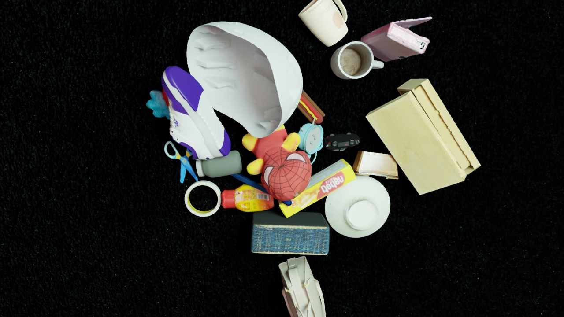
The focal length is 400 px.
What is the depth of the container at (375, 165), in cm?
103.9
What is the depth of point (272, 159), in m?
0.914
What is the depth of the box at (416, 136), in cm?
98.2
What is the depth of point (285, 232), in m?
0.979
